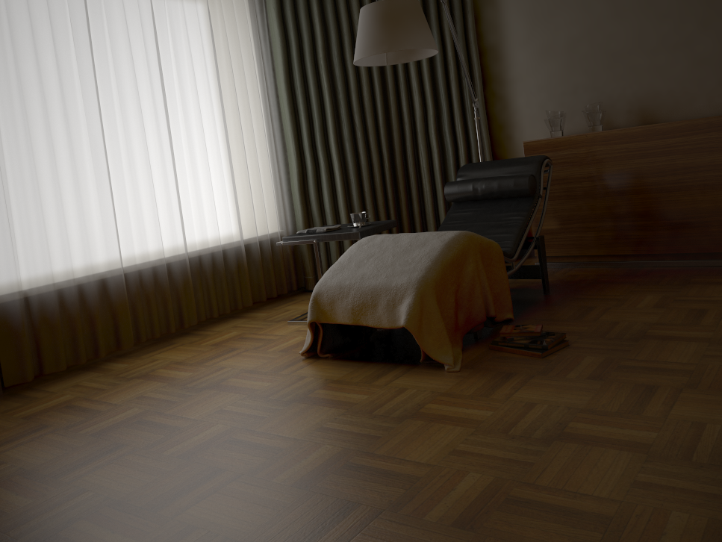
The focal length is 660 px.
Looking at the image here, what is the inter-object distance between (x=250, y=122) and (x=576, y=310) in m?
2.46

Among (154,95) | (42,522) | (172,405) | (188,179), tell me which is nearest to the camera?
(42,522)

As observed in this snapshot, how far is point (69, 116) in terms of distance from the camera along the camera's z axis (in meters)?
3.44

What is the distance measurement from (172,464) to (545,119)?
3396 mm

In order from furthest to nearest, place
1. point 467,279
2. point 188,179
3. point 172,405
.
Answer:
1. point 188,179
2. point 467,279
3. point 172,405

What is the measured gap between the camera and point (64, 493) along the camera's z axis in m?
2.10

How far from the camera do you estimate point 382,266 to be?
9.82 ft

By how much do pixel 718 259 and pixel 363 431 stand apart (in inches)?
111

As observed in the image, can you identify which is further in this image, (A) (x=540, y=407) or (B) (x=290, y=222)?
(B) (x=290, y=222)

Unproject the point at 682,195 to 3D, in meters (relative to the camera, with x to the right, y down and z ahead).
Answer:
(1.96, -0.46, 3.99)

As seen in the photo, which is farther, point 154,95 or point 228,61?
point 228,61

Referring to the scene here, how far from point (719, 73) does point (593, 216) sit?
1.20 m

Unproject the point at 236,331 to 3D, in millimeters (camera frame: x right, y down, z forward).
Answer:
(-739, 352, 3963)

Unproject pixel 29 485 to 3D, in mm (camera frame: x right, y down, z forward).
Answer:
(-1063, 684, 2195)

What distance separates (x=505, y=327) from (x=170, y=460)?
60.0 inches

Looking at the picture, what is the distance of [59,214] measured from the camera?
134 inches

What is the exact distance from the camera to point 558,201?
4.45 meters

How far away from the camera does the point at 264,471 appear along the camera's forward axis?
2066 mm

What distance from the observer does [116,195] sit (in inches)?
145

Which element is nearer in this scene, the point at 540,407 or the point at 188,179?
the point at 540,407

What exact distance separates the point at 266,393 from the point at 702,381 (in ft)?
5.36

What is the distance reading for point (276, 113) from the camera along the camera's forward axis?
4.69 m

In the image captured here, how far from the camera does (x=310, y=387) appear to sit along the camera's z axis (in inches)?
110
